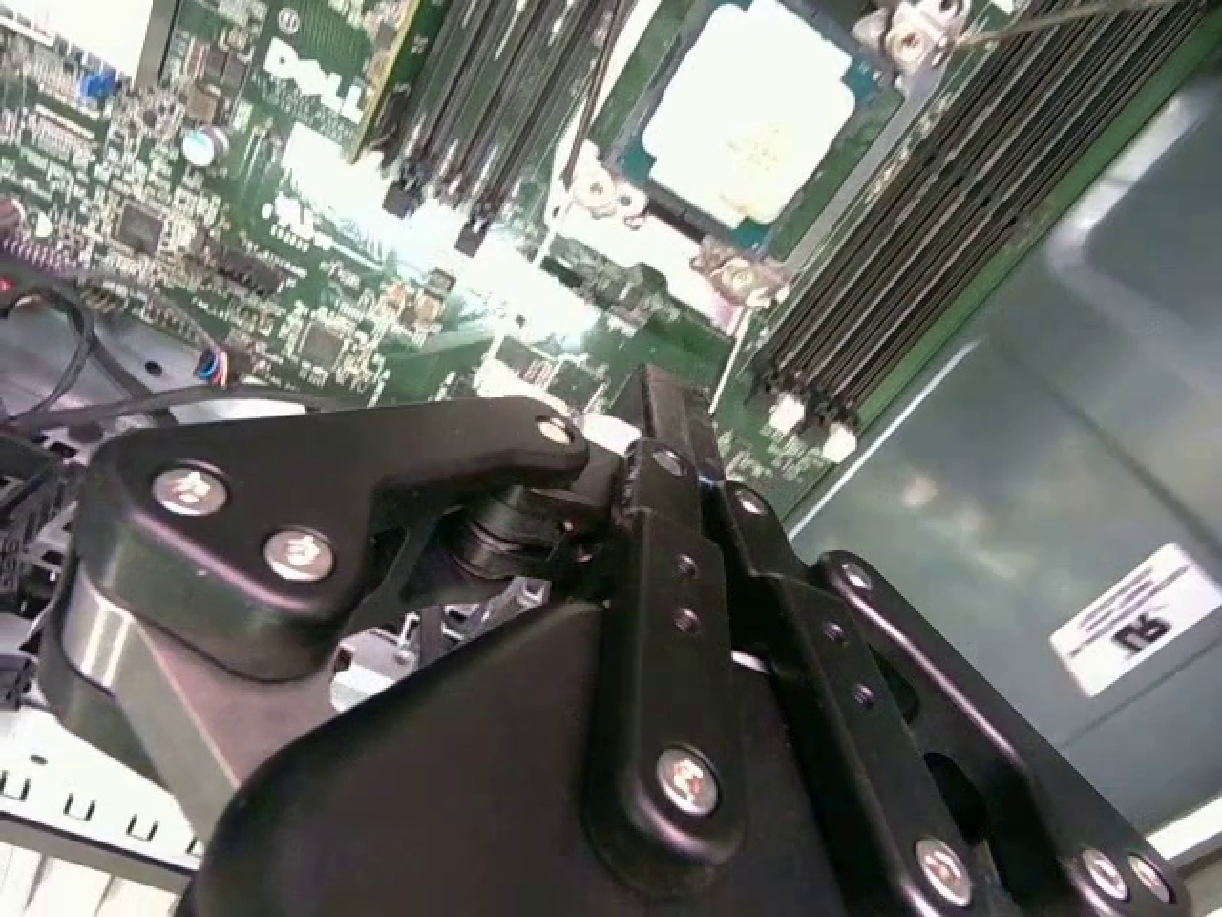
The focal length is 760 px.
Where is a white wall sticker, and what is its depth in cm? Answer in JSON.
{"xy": [1137, 619], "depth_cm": 14.4}
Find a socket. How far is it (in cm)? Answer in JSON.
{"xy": [608, 191], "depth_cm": 20.7}
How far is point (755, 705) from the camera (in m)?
0.087
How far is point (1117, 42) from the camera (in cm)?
18.9
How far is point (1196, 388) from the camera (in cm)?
15.6
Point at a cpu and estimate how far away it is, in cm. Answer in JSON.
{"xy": [755, 115], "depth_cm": 19.4}
